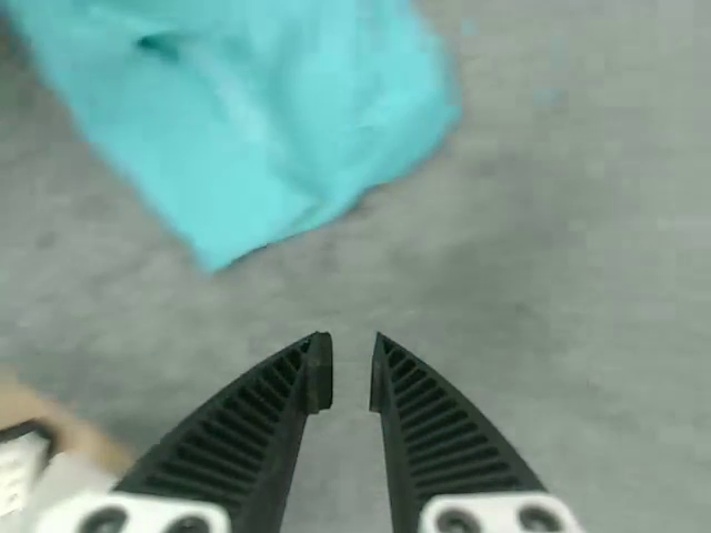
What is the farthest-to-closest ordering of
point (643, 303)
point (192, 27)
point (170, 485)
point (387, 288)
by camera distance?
1. point (643, 303)
2. point (387, 288)
3. point (192, 27)
4. point (170, 485)

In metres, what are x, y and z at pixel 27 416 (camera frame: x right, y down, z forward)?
(-0.165, 0.073, 0.244)

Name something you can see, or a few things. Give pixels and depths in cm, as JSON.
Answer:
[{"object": "teal shirt", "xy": [246, 111], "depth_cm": 23.9}]

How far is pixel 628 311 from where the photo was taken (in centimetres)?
30.7

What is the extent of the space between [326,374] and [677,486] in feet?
1.097

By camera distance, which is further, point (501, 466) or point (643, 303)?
point (643, 303)

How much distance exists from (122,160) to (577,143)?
23.6 cm

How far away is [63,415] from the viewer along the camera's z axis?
24.6 centimetres

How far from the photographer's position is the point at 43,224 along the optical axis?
0.741ft

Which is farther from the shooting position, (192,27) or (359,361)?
(359,361)

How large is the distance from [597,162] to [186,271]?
23.2 cm

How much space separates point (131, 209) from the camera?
0.233 metres

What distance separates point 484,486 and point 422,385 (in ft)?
0.099

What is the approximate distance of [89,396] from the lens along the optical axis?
0.244 meters

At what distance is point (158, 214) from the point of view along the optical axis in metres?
0.237

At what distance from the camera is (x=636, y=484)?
0.332 meters

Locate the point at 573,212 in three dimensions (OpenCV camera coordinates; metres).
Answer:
(0.119, -0.031, 0.288)

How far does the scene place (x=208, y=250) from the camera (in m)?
0.245
